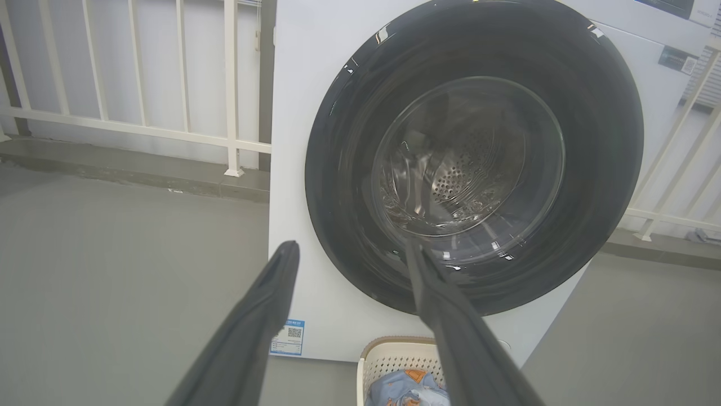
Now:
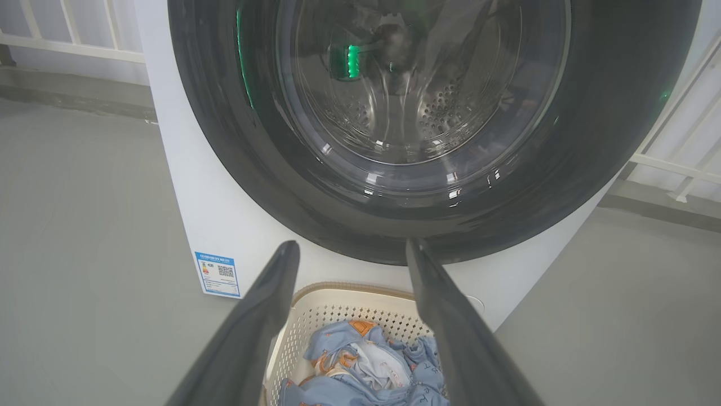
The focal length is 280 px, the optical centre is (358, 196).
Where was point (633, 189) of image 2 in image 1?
hidden
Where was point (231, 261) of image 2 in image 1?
[301, 324]
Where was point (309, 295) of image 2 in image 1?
[374, 349]
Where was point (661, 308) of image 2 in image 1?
[646, 337]
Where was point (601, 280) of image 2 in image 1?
[594, 317]
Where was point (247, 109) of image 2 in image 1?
[347, 206]
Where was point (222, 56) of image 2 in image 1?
[338, 173]
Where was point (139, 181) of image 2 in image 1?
[176, 249]
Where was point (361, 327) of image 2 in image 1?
[416, 375]
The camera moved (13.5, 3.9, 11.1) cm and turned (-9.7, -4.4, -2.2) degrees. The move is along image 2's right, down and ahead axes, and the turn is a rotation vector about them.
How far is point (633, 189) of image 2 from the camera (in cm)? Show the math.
In image 1: hidden, so can't triangulate
Depth ~ 115.6 cm
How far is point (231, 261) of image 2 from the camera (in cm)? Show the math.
In image 1: (301, 324)
Lens distortion: small
Without the rotation = (301, 324) rotated by (9.7, 4.4, 2.2) degrees = (322, 267)
Shift in x = 322 - 231 = 91 px
Pixels from centre = 322 - 358 = -36 px
Depth = (focal length * move right - pixels from centre * move ahead) / shift = (280 * 13.5 - (-36) * 11.1) / 91 = (3780 - (-399.6)) / 91 = 4179.6 / 91 = 45.9 cm
